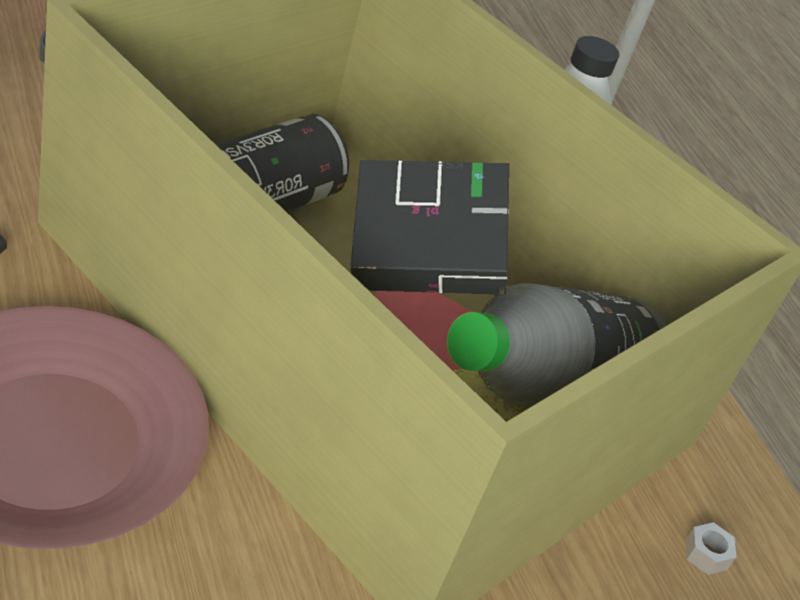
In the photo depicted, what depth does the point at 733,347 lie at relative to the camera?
71.1 cm

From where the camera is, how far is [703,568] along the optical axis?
0.731m

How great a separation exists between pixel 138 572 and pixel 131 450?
7.8cm

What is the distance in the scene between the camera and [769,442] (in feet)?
6.760

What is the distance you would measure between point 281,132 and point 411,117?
10.2 centimetres

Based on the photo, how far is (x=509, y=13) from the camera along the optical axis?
2.918 m

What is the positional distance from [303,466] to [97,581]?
12.3 cm

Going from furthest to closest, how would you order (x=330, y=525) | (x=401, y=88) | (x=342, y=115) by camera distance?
(x=342, y=115) > (x=401, y=88) > (x=330, y=525)

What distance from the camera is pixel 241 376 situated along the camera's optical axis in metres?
0.688

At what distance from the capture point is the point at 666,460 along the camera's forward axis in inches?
30.84

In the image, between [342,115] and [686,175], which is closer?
[686,175]

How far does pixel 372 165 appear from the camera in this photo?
2.235 ft

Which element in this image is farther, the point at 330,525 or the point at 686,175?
the point at 686,175

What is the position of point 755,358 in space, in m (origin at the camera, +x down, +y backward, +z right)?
(0.106, -2.210, 0.643)

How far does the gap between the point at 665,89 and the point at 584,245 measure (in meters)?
2.131

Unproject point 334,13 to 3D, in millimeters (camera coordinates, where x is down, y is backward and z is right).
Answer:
(-205, -873, -47)

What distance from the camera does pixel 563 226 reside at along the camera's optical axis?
0.816 metres
